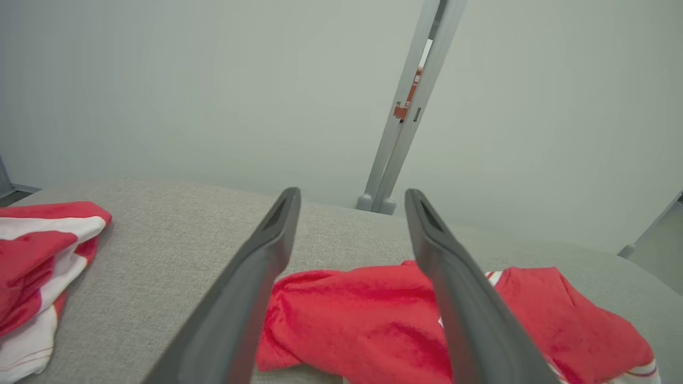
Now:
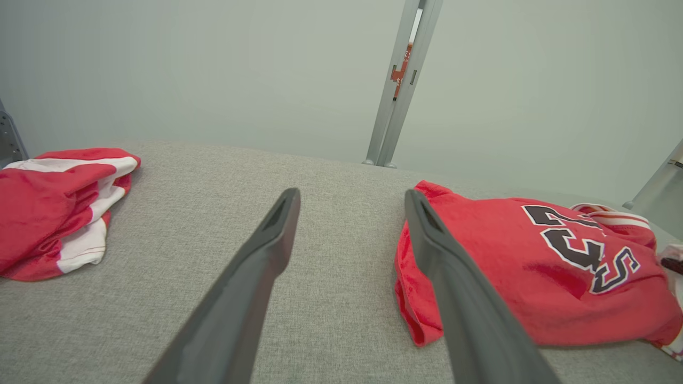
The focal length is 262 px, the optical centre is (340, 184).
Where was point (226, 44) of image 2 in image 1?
[223, 71]
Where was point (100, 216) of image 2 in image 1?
[52, 303]
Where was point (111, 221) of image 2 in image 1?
[66, 306]
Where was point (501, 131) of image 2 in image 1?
[506, 170]
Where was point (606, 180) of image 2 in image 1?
[610, 221]
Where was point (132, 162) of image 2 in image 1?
[99, 224]
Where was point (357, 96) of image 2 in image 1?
[359, 130]
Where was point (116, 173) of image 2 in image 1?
[78, 241]
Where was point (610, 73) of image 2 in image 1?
[620, 117]
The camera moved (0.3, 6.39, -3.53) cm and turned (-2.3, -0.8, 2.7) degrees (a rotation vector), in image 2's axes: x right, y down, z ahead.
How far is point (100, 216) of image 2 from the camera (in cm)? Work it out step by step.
In image 1: (52, 303)
Lens distortion: too large to triangulate
Depth by eye ≈ 22.5 cm
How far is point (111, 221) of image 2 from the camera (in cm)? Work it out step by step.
In image 1: (66, 306)
Lens distortion: too large to triangulate
Depth by eye ≈ 23.7 cm
